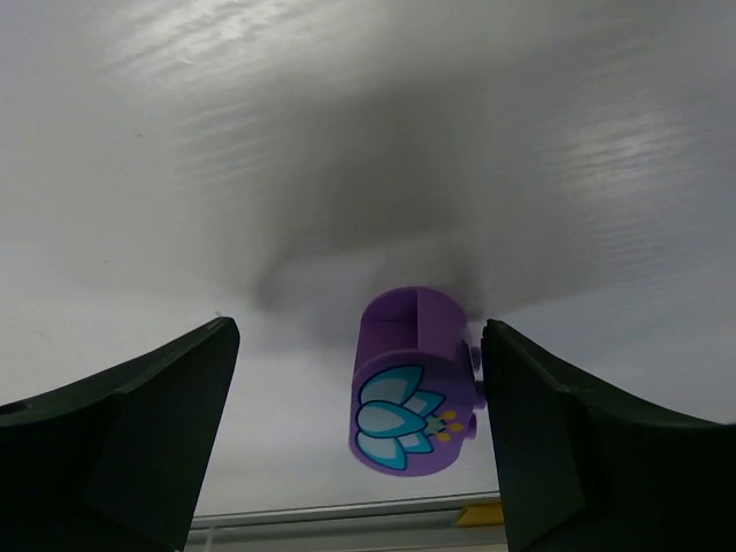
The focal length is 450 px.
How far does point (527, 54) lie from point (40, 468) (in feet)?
0.419

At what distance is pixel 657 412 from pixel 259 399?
153 mm

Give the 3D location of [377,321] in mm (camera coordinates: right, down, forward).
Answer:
(3, 14, 156)

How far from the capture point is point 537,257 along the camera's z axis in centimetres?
14.1

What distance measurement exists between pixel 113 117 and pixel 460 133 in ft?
0.319

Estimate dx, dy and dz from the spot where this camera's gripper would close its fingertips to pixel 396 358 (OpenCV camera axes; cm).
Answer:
(1.4, 0.6, -2.0)

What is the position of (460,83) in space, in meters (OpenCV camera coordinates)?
(0.024, -0.050, 0.114)

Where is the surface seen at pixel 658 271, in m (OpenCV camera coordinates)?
(0.092, -0.003, 0.141)

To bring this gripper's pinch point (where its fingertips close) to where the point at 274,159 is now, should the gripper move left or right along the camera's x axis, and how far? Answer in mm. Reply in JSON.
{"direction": "left", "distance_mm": 21}

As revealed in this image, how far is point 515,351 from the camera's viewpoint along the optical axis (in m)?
0.110

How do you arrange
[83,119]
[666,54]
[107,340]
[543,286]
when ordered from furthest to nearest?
[107,340], [543,286], [83,119], [666,54]

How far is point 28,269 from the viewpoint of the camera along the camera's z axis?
161 mm

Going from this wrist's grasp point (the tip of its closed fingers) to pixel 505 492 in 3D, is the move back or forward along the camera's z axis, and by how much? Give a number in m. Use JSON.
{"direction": "back", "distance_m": 0.033}

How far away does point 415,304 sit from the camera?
0.150 m

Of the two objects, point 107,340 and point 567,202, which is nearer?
point 567,202

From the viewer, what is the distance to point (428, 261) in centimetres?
14.5

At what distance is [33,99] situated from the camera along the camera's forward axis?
12.5 cm

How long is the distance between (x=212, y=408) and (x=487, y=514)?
0.175 metres

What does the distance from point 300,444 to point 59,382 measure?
11.0 cm

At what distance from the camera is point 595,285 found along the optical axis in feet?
0.479

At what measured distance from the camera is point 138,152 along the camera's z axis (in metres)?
0.132

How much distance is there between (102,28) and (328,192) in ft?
0.231

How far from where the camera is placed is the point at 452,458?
14.0 centimetres

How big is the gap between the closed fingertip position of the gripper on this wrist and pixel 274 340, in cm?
3.7

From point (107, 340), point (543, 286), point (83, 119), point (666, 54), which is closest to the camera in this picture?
point (666, 54)

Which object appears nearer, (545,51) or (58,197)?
(545,51)

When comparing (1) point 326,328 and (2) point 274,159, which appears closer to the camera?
(2) point 274,159
